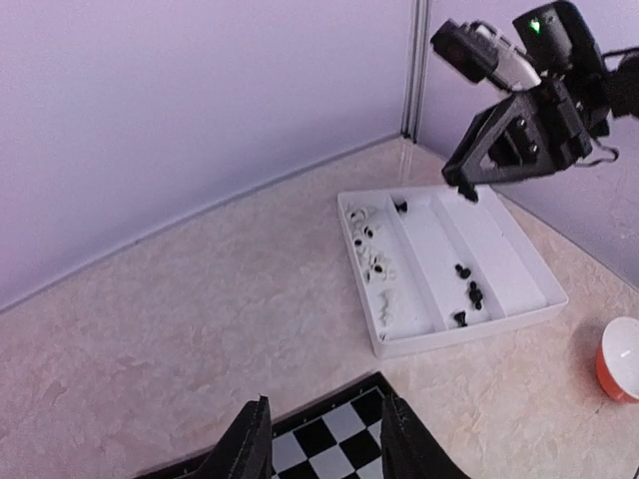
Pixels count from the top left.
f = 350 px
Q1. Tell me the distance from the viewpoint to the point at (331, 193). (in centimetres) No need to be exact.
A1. 61 centimetres.

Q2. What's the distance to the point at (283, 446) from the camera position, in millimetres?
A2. 288 millimetres.

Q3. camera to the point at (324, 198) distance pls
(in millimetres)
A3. 593 millimetres.

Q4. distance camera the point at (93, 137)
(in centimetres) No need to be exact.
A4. 41 centimetres.

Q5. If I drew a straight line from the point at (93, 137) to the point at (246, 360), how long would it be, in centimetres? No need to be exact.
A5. 37 centimetres.

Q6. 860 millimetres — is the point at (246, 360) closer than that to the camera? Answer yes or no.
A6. Yes.

